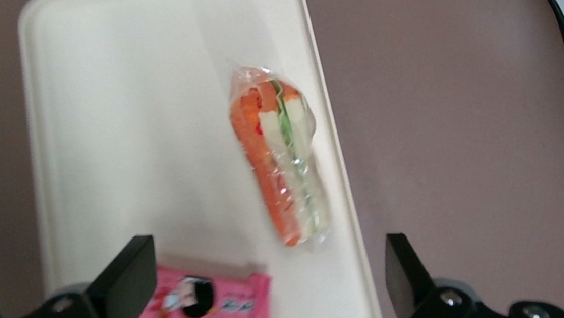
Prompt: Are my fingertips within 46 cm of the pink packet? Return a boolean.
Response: true

